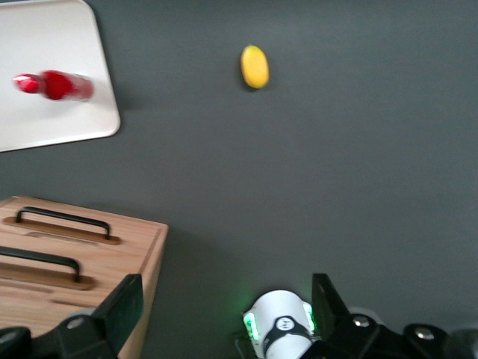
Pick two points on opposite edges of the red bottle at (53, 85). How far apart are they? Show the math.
Physical span ≈ 4.9 cm
Endpoints: (53, 70), (53, 99)
Span in pixels = 99 - 70 = 29 px
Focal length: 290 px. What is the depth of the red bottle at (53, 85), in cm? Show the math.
Depth = focal length · physical span / span in pixels = 290 · 4.9 / 29 = 49.0 cm
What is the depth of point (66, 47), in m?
0.565
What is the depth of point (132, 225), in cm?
62.7
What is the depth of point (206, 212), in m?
0.688
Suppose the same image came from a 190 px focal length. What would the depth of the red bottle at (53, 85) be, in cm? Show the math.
Depth = focal length · physical span / span in pixels = 190 · 4.9 / 29 = 32.1 cm
